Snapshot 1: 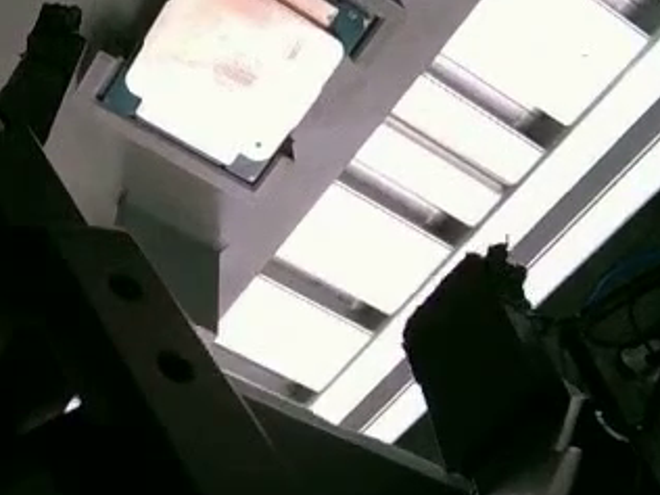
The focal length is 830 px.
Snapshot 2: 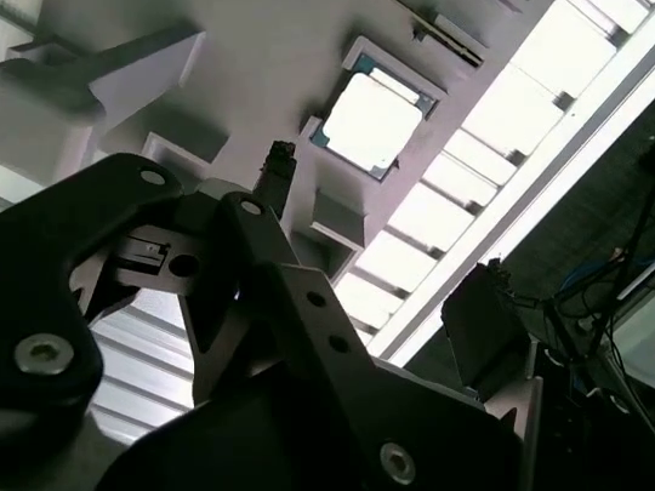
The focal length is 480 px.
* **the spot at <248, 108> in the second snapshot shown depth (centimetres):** 27.2
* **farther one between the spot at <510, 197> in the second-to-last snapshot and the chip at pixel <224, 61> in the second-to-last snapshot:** spot at <510, 197> in the second-to-last snapshot
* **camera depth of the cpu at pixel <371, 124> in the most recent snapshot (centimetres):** 25.7
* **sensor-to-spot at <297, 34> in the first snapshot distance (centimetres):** 19.5
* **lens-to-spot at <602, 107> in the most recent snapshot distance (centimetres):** 26.6
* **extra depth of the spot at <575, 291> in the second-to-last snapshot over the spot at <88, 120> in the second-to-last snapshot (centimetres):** 113.9
